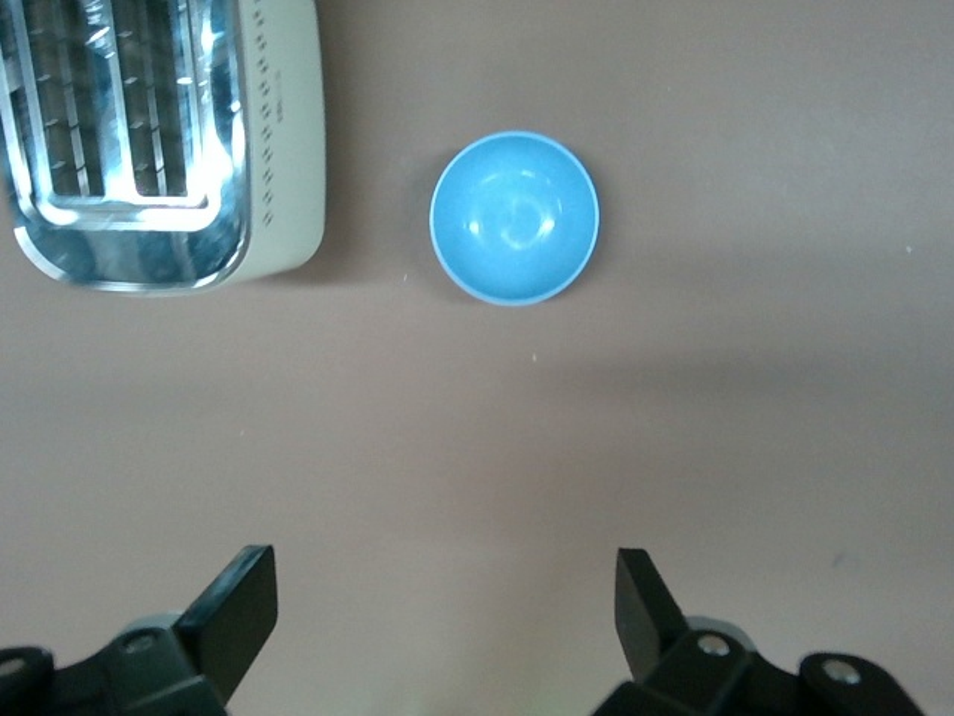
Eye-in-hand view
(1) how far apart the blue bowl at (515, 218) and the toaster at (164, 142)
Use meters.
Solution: 0.266 m
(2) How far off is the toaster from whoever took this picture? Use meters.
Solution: 0.375 m
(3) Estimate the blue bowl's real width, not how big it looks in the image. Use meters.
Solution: 0.138 m
